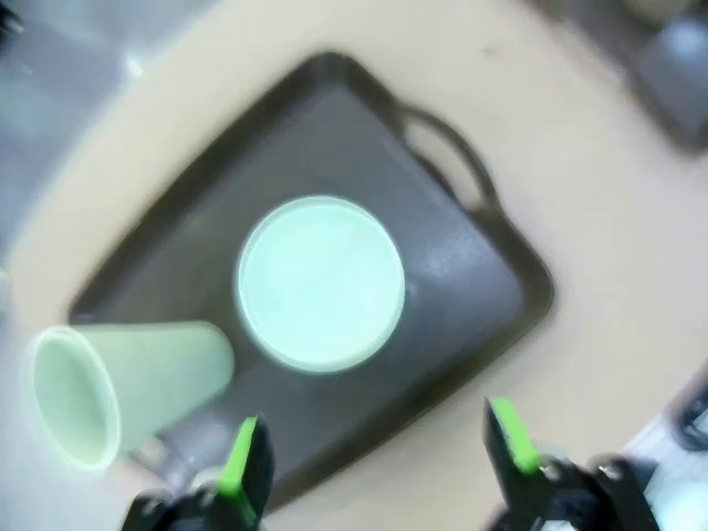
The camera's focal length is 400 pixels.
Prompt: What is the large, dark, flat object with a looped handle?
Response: a serving tray

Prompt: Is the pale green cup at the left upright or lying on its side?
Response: lying on its side

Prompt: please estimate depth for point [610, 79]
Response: 27.5 cm

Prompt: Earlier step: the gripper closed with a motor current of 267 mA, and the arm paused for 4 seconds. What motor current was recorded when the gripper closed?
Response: 267 mA

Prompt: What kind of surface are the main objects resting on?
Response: a beige tabletop

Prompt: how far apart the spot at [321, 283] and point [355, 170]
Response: 10.2 cm

